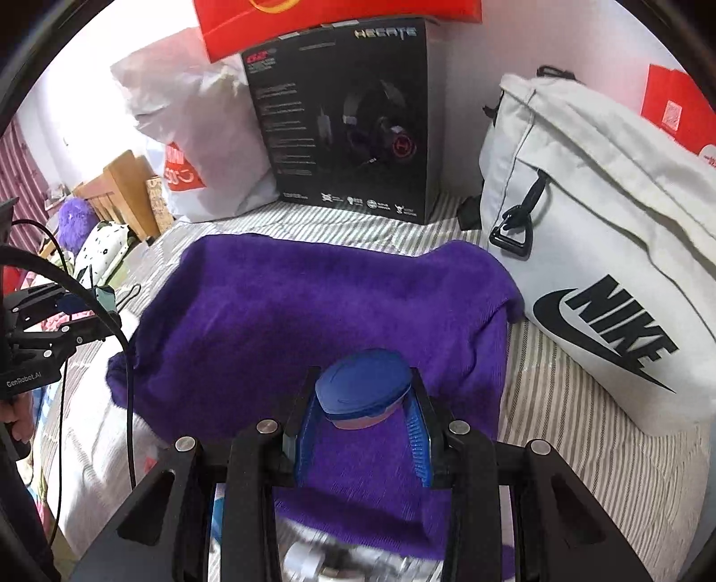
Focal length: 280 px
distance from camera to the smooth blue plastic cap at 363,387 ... 0.09 metres.
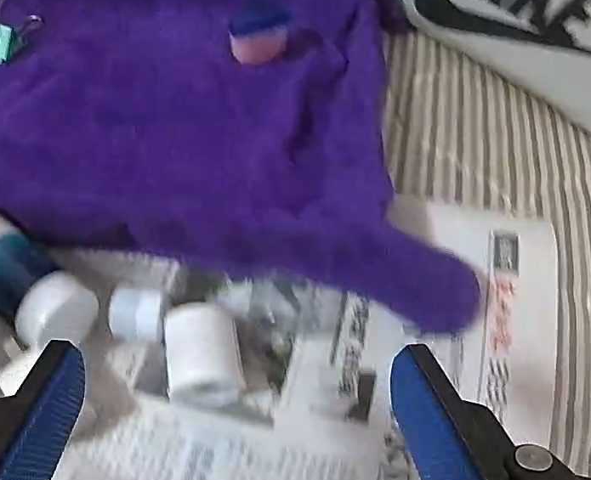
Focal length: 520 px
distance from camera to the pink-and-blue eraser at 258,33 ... 0.28 metres.
